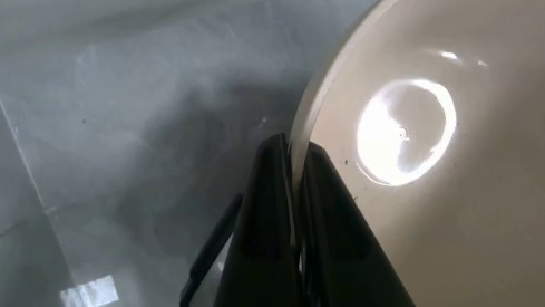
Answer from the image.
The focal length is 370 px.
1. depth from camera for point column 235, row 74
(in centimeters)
60.5 cm from the camera.
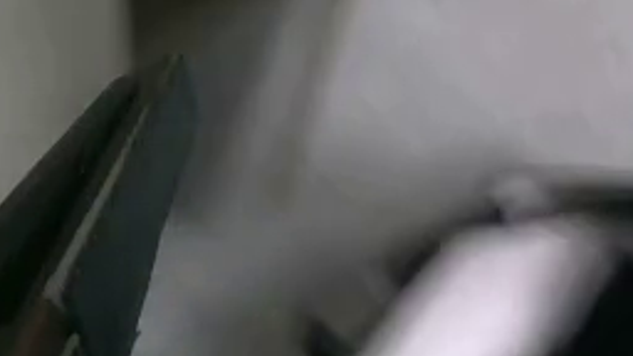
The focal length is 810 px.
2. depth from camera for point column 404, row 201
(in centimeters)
87.5 cm from the camera.
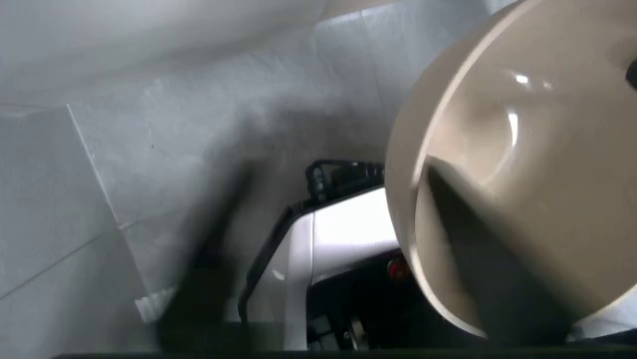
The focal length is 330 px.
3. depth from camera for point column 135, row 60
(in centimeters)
38.9 cm from the camera.
